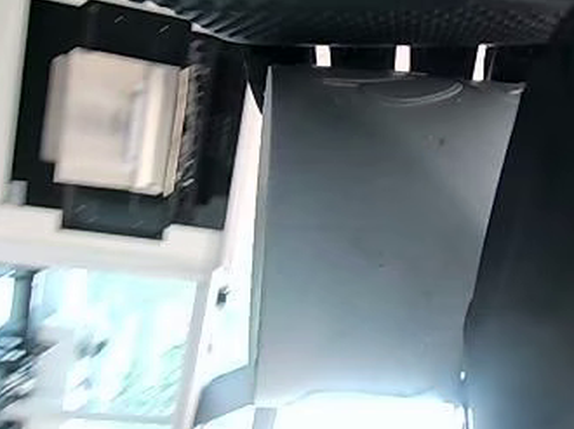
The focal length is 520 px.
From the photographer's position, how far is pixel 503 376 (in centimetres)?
6.2

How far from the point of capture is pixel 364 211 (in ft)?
0.289

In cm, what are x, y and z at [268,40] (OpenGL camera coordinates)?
(-0.3, 3.0, -9.0)

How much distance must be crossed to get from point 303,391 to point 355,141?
0.045 meters

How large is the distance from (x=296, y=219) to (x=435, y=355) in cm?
3.3

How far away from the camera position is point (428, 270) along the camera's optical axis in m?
0.085

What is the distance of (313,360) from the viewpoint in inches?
3.60

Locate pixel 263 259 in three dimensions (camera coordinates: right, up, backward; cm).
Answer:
(-0.4, -0.8, -9.1)

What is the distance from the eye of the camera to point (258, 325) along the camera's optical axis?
0.308ft

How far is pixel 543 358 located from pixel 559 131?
0.085ft

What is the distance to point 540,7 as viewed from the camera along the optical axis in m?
0.060

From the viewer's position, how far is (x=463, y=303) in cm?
8.3

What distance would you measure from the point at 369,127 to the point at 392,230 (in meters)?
0.019

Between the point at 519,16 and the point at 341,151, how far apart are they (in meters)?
0.038

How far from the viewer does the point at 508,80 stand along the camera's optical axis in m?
0.096

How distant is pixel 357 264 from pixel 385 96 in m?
0.032

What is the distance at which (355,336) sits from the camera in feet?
0.291

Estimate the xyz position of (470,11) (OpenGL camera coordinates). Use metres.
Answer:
(0.024, 0.027, -0.065)
